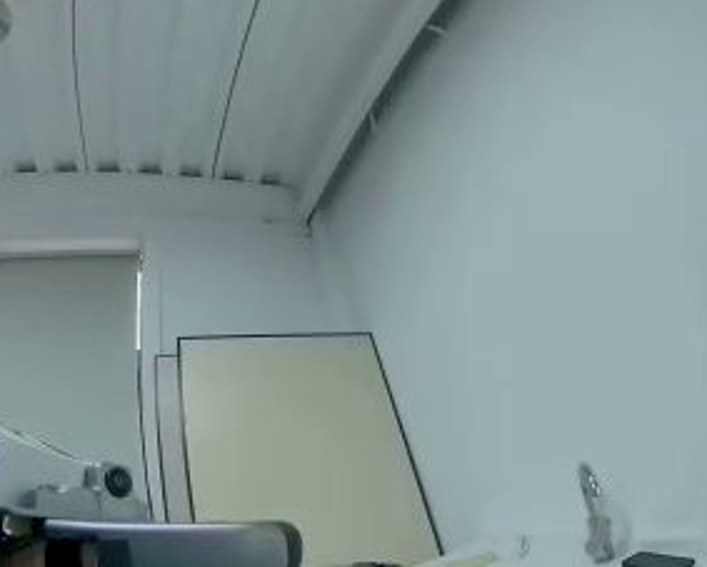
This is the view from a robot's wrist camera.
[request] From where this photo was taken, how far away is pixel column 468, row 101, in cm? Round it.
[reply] ~136 cm.
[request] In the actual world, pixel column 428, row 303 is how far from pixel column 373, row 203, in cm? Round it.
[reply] ~69 cm.
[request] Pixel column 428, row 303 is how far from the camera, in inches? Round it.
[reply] ~58 in.
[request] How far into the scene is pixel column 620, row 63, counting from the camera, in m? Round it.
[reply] ~0.82 m.
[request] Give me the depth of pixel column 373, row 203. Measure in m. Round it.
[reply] ~1.94 m.
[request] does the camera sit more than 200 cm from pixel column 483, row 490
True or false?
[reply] False.
